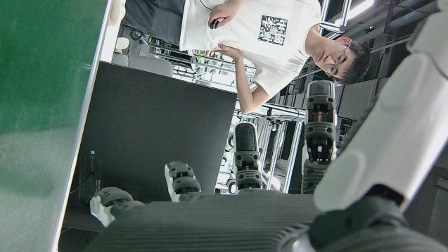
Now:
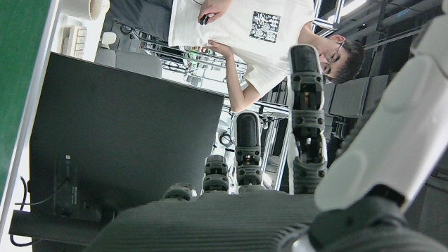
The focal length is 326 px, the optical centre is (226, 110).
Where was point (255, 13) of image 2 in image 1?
[263, 16]
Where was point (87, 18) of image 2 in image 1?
[108, 24]
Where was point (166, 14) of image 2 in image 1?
[177, 19]
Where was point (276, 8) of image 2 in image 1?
[284, 12]
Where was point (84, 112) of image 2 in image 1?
[108, 110]
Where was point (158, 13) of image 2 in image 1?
[170, 19]
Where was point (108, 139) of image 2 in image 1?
[130, 135]
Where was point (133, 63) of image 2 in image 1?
[145, 67]
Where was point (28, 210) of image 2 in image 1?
hidden
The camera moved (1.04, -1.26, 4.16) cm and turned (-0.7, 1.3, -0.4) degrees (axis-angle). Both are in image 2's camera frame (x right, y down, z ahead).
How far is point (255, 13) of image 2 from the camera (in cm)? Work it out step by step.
In image 1: (263, 16)
Lens distortion: small
Corrected for the turn = (263, 16) rotated by (0.7, -1.3, 0.4) degrees = (256, 12)
Shift in x = 256 - 255 = 1 px, too small to triangulate
Depth ≈ 143.7 cm
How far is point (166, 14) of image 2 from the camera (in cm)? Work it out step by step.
In image 1: (177, 19)
Lens distortion: small
Corrected for the turn = (177, 19) rotated by (0.7, -1.3, 0.4) degrees = (170, 14)
Shift in x = 170 - 166 = 4 px, too small to triangulate
Depth ≈ 140.9 cm
